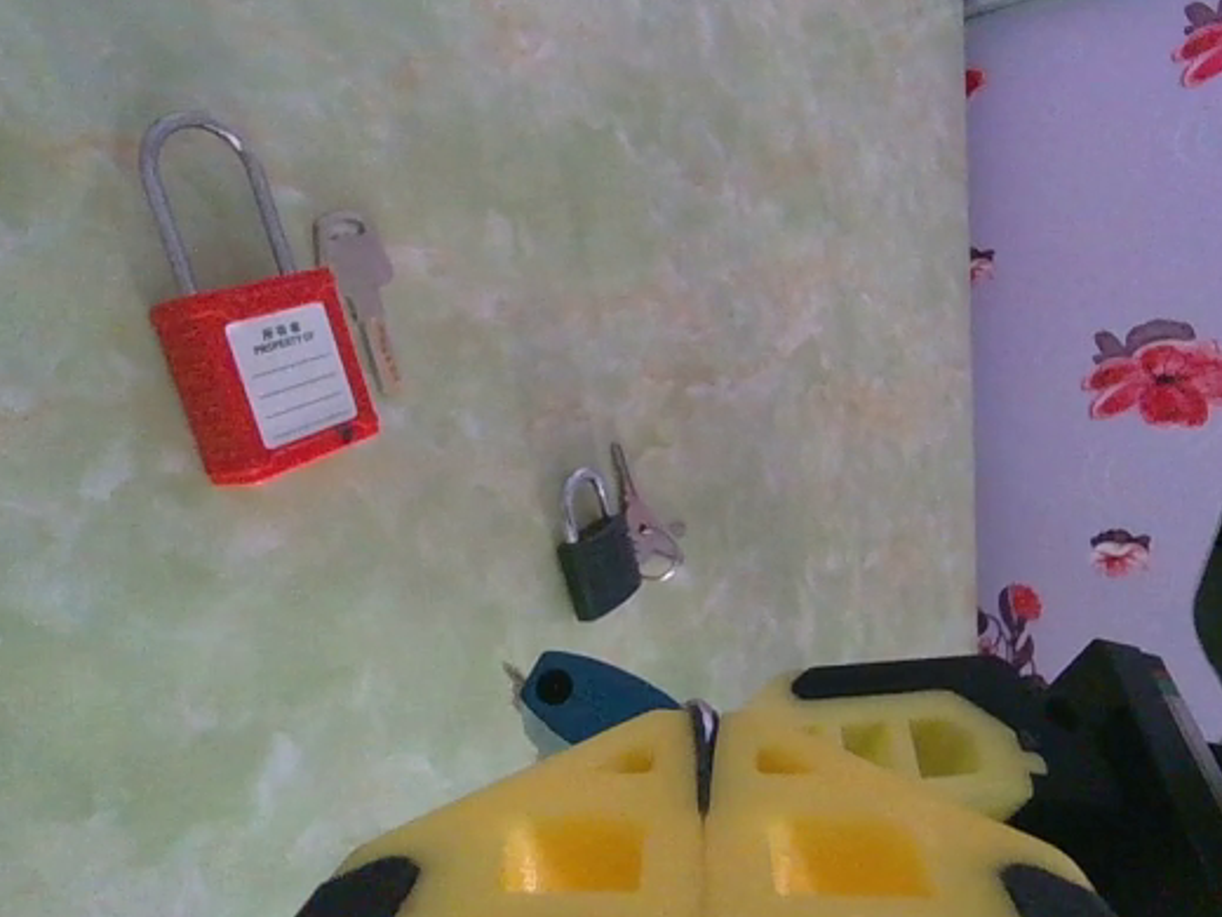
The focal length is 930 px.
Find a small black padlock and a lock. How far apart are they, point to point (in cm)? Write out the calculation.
Small black padlock: at (598, 560), depth ≈ 32.6 cm
Lock: at (264, 367), depth ≈ 21.6 cm
Difference in the image plane ≈ 9.1 cm
Depth difference = 32.6 − 21.6 = 11.0 cm
Straight-line distance = √(difference in the image plane² + depth difference²) = √(9.1² + 11.0²) = 14.3 cm
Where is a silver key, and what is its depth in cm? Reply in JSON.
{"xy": [348, 245], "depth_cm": 26.1}
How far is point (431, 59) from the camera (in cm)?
29.1
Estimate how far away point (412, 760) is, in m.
0.266
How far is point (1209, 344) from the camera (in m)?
0.700
